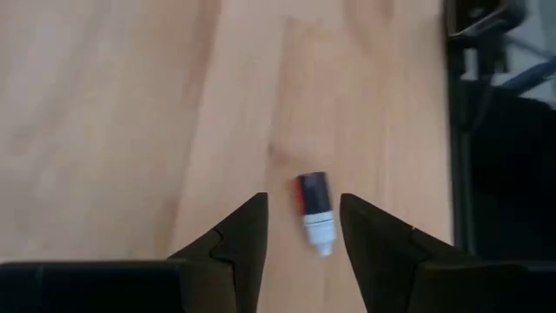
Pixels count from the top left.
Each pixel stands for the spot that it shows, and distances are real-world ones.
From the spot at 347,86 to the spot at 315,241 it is 5 in.
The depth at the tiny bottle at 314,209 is 7 in.
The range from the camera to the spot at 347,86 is 8 in.
